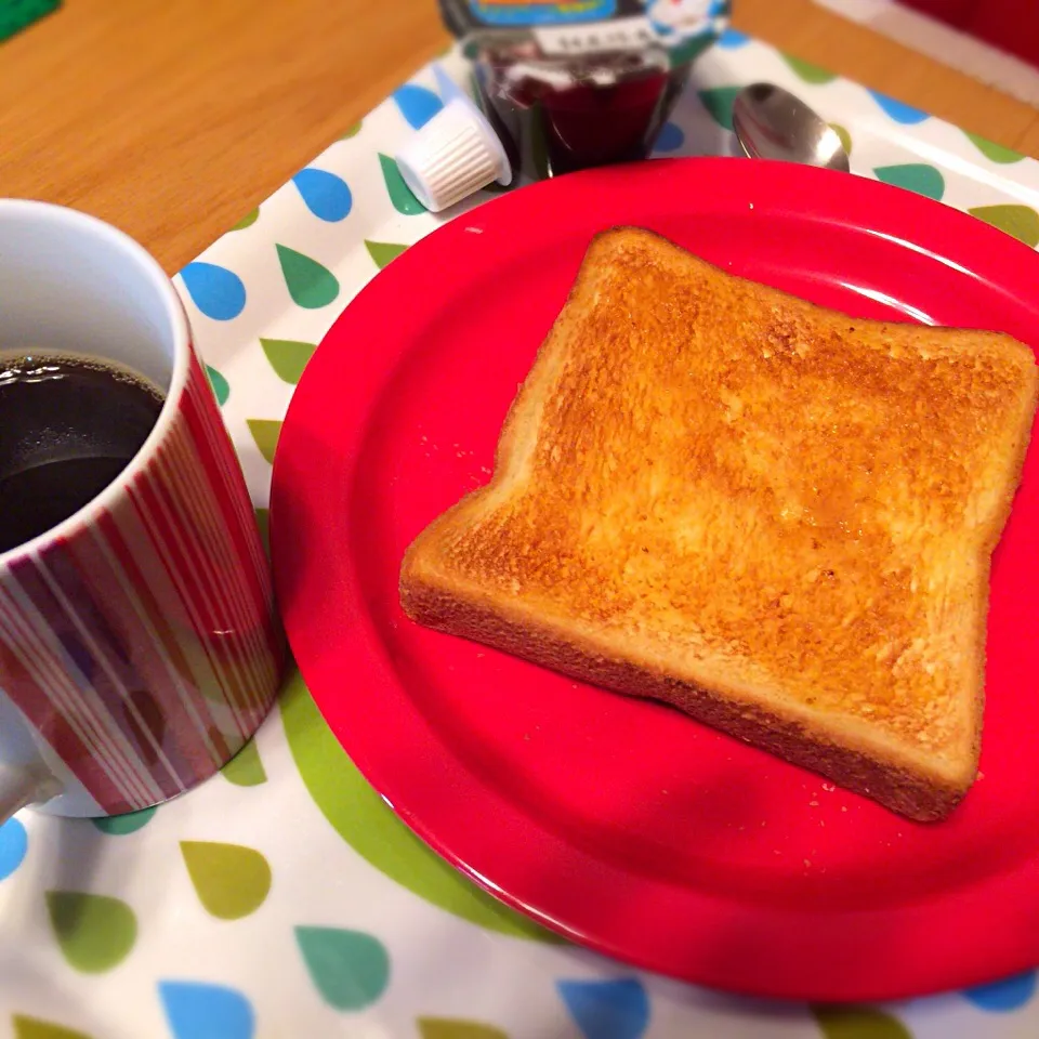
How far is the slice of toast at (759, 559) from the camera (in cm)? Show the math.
Opposite edges: (403, 554), (976, 779)
Physical span across the line of sight ≈ 14.8 cm
Apparent span = √((976 − 403)² + (779 − 554)²) = 616 px
Focal length ≈ 1190 px
Distance = focal length × physical span ÷ apparent span = 1190 × 14.8 ÷ 616 = 28.6 cm
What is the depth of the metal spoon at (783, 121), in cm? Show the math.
Opposite edges: (732, 126), (843, 144)
Physical span across the line of sight ≈ 3.5 cm
Apparent span = √((843 − 732)² + (144 − 126)²) = 112 px
Distance = focal length × physical span ÷ apparent span = 1190 × 3.5 ÷ 112 = 37.2 cm
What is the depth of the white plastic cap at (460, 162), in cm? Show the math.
Opposite edges: (405, 183), (495, 132)
Physical span across the line of sight ≈ 3.0 cm
Apparent span = √((495 − 405)² + (183 − 132)²) = 103 px
Distance = focal length × physical span ÷ apparent span = 1190 × 3.0 ÷ 103 = 34.7 cm
